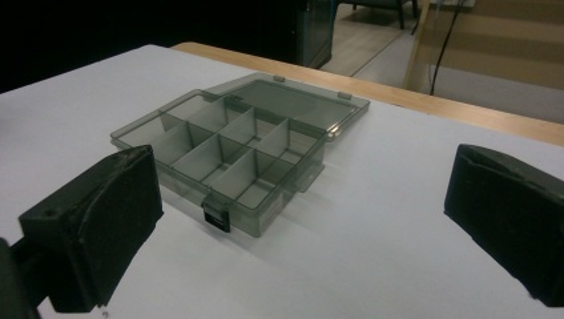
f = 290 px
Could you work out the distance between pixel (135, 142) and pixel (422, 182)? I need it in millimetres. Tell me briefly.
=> Straight-line distance, pixel (135, 142) to pixel (422, 182): 316 mm.
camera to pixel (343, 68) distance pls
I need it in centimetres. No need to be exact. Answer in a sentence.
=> Measured from the camera, pixel (343, 68) is 227 cm away.
